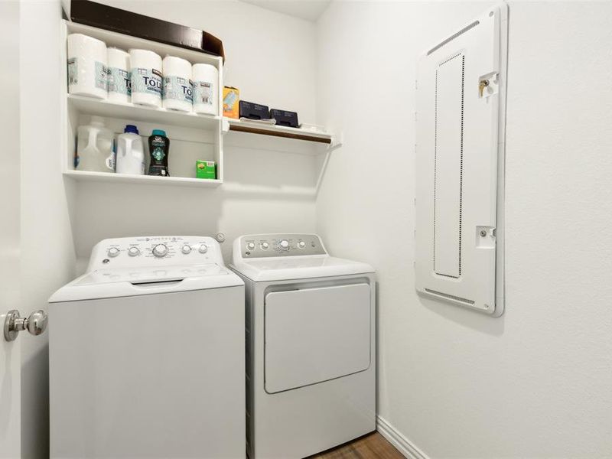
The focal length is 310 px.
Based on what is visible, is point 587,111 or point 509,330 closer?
point 587,111

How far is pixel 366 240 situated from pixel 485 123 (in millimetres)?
892

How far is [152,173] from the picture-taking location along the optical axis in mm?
1786

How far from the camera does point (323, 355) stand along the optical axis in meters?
1.54

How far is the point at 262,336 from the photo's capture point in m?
1.42

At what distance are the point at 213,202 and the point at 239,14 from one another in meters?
1.30

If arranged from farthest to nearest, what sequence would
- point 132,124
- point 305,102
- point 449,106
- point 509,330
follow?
point 305,102
point 132,124
point 449,106
point 509,330

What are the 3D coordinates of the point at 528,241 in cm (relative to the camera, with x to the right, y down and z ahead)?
(73, 4, 98)

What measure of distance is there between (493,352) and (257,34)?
237 centimetres

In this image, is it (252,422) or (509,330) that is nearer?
(509,330)

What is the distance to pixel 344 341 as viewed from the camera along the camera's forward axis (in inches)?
62.6

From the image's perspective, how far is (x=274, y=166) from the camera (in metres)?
2.28

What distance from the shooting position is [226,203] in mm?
2141

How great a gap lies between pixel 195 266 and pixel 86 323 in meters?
0.55

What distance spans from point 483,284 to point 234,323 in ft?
3.31

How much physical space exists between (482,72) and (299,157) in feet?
4.74

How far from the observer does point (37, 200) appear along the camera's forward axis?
1212 millimetres

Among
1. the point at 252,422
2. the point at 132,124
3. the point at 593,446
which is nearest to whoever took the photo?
the point at 593,446

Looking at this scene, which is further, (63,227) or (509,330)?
(63,227)

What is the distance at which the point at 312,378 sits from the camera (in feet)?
4.98

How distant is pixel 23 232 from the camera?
109 centimetres

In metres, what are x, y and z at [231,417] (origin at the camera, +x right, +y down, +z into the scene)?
(-0.32, 0.81, 1.36)

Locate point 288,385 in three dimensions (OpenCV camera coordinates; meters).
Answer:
(-0.08, 0.74, 1.47)
